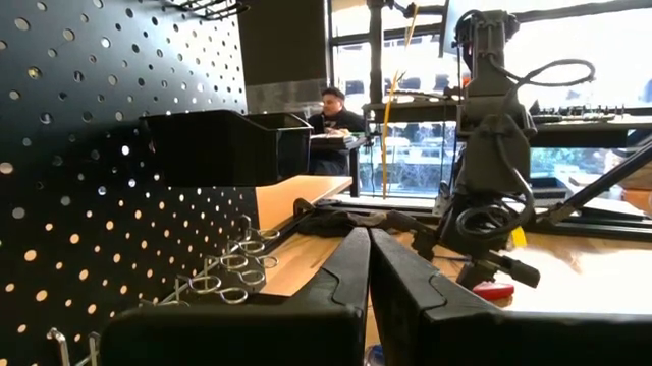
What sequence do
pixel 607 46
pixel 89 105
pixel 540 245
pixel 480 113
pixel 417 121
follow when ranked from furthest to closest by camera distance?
pixel 607 46
pixel 417 121
pixel 540 245
pixel 480 113
pixel 89 105

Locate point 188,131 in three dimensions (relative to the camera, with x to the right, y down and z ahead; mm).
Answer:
(-98, -39, 231)

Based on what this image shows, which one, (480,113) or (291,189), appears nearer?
(480,113)

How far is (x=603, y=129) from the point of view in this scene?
2.841ft

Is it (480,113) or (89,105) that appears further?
(480,113)

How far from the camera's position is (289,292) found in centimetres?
49.7

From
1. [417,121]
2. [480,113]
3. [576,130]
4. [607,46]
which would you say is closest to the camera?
[480,113]

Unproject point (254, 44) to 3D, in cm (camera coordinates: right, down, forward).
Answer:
(-82.4, -157.6, 363.1)

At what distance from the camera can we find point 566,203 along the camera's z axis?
0.671 m

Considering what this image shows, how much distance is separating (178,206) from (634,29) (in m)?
4.071

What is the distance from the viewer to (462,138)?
396 millimetres

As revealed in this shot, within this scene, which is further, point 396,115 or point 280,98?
point 280,98

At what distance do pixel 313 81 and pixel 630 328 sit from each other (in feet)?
12.134

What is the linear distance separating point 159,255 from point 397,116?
3.162 ft

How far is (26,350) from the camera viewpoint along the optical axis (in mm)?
188

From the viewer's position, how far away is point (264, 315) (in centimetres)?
3.5

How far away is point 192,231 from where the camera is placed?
1.064ft

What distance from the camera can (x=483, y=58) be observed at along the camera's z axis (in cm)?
44.9

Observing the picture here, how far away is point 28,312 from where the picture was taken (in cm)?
18.8

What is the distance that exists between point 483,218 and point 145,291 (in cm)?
32.7

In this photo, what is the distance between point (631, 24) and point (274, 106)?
11.159ft

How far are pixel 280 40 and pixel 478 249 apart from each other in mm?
3673

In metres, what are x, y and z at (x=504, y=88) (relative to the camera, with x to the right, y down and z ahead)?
(0.222, -0.123, 0.412)
